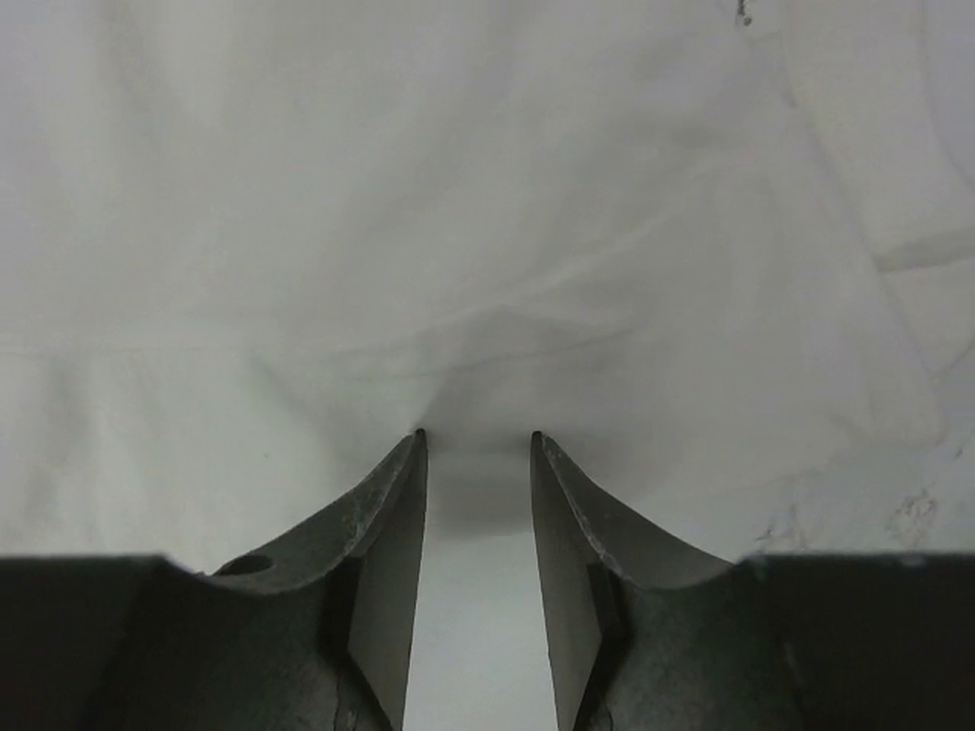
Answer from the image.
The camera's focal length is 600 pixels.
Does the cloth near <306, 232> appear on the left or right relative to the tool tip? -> left
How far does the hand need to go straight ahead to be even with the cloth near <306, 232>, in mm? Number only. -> 34
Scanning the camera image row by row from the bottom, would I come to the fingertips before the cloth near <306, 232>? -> yes
